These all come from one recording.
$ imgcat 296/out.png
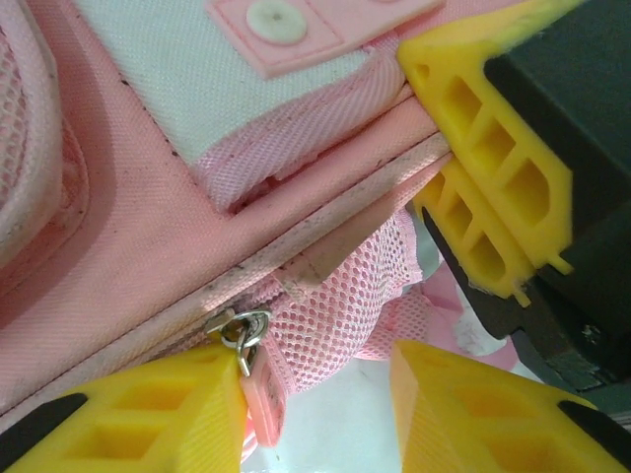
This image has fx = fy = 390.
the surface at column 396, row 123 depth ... 0.085 meters
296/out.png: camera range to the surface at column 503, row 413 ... 0.067 meters
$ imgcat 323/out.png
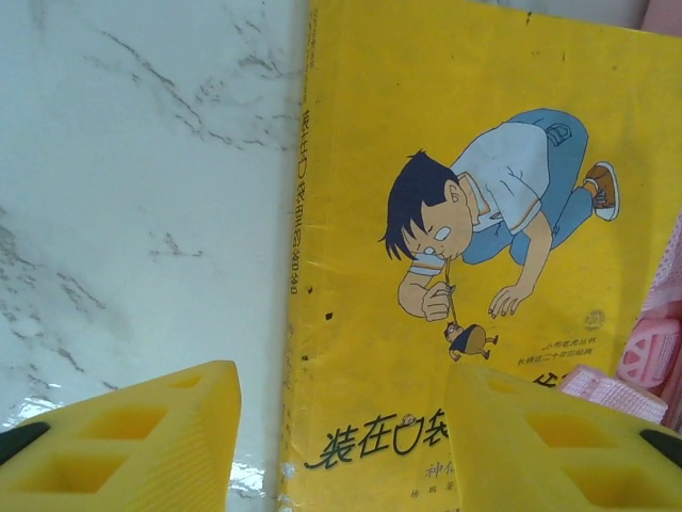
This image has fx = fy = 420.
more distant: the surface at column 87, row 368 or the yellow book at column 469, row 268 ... The yellow book at column 469, row 268
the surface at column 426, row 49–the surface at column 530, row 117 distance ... 0.044 meters
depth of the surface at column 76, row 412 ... 0.068 meters
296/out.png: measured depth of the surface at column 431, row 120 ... 0.084 meters
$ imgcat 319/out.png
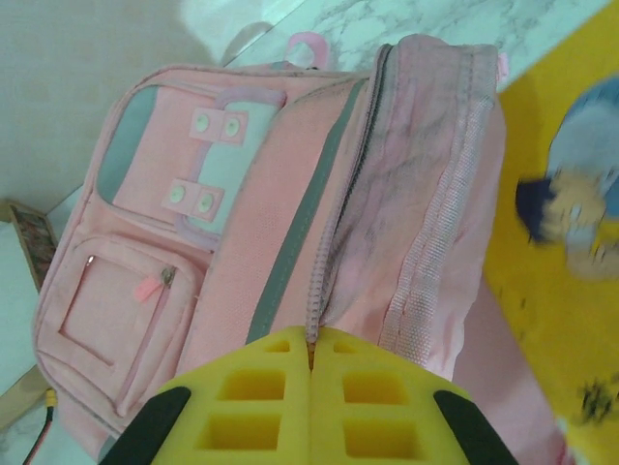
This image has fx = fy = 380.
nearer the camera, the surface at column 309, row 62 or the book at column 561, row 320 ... The book at column 561, row 320
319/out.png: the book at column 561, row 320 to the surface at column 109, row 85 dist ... 0.464 meters
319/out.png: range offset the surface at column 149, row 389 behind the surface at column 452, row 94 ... 0.157 meters
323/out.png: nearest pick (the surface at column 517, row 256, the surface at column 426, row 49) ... The surface at column 426, row 49
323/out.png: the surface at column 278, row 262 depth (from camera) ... 0.140 meters
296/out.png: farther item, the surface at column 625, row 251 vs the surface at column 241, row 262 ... The surface at column 241, row 262
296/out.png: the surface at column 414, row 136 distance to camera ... 0.084 meters
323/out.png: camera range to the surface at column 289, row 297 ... 0.140 meters
